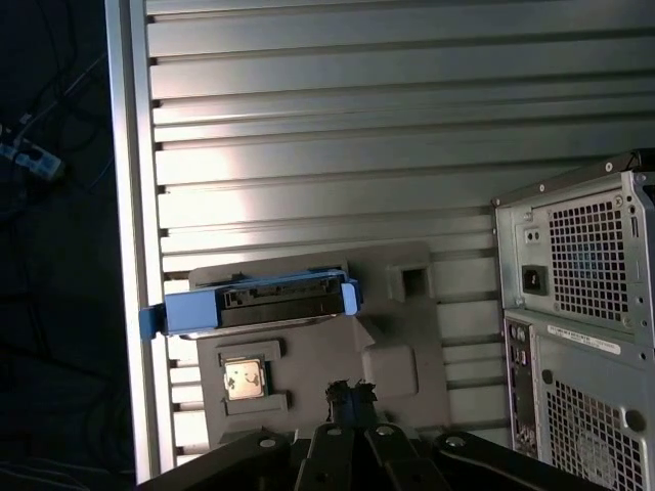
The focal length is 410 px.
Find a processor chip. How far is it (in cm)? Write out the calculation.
Pixel: (244, 373)
Endpoints: (242, 359), (246, 398)
Span in the image = √((246 − 242)² + (398 − 359)²) = 39 px
Real span ≈ 3.4 cm
Distance = focal length × real span / span in the image = 410 × 3.4 / 39 = 35.7 cm
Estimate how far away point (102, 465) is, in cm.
116.7
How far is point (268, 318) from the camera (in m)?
0.214
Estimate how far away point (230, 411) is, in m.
0.349
